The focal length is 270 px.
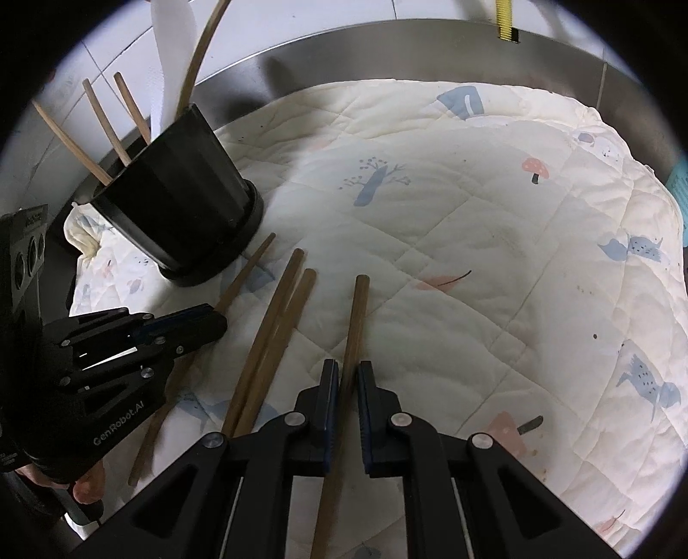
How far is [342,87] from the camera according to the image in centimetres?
20.0

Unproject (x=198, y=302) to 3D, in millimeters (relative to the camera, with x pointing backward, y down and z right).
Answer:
(-177, 5, -111)

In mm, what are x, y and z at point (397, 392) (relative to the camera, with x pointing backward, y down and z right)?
(-119, 46, 25)

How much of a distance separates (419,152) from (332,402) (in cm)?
19.9

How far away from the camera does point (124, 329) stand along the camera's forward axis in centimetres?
12.0

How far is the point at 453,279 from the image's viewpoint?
13.7cm

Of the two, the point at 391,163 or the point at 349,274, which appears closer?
the point at 349,274

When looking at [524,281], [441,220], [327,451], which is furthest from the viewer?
[441,220]

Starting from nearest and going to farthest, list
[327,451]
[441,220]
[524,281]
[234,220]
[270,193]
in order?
[327,451]
[524,281]
[441,220]
[234,220]
[270,193]

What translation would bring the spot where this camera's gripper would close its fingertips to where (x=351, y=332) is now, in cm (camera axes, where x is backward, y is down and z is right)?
(-0.6, -1.8, 0.2)

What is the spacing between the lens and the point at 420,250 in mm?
151

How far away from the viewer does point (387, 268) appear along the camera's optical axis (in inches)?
5.93

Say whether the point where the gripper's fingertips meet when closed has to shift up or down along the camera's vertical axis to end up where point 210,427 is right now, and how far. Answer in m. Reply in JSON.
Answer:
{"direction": "down", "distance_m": 0.043}

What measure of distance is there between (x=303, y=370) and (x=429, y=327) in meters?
0.070

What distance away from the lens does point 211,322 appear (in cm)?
14.8

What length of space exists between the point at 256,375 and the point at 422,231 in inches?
5.16

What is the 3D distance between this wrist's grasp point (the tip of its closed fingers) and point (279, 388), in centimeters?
4.0

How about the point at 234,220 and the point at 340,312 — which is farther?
the point at 234,220

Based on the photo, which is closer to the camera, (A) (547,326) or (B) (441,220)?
(A) (547,326)

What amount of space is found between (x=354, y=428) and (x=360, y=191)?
15.8 centimetres

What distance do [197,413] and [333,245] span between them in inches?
5.55

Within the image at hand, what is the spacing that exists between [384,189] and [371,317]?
3.89 inches

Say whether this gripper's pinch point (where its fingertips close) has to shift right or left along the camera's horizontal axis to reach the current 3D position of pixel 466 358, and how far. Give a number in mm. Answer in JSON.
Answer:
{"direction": "right", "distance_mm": 58}

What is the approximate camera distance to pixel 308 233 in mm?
178

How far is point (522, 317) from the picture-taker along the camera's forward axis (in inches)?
4.61

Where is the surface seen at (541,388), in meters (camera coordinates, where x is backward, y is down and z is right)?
(-0.098, 0.046, 0.097)

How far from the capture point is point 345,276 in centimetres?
15.5
